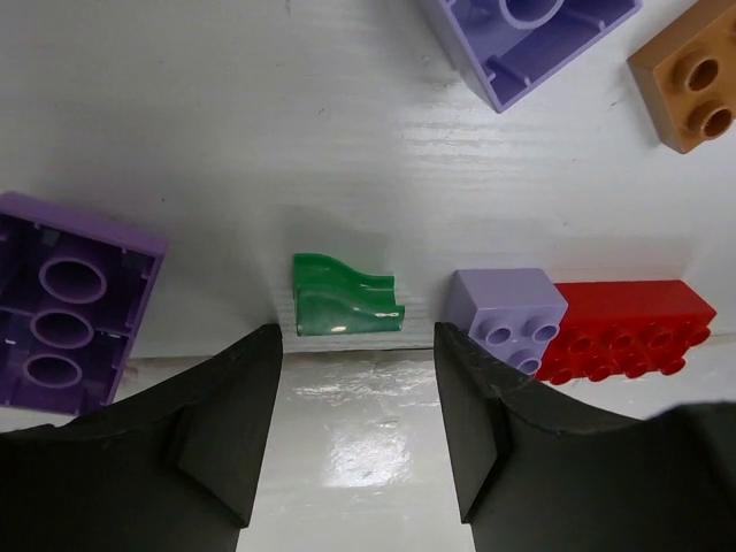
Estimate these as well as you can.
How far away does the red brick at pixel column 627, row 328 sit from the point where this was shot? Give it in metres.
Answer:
Around 0.156 metres
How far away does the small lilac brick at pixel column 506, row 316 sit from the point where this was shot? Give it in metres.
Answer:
Around 0.139 metres
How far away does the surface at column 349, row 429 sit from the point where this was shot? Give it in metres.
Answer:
Around 0.189 metres
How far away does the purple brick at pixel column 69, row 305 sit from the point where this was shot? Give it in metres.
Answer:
Around 0.103 metres
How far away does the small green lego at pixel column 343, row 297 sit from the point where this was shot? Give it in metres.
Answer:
Around 0.132 metres
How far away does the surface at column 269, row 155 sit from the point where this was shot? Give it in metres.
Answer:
Around 0.111 metres
